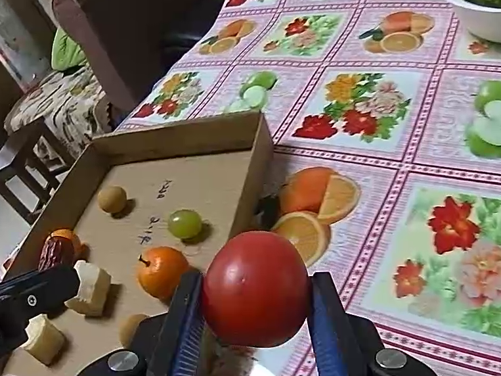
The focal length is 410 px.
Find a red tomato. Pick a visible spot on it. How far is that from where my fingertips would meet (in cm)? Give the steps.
Where the fingertips would meet: at (256, 291), depth ≈ 12.9 cm
Red tomato: at (255, 283), depth ≈ 10.5 cm
Ahead = object depth - fingertip depth = 10.5 - 12.9 = -2.4 cm
Right of the fingertips ≈ -0.1 cm
Down from the fingertips ≈ -0.9 cm
Distance = √(ahead² + right² + down²) = √((-2.4)² + (-0.1)² + (-0.9)²) = 2.6 cm
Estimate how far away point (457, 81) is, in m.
0.307
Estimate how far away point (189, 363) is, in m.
0.087
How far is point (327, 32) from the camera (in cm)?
45.2
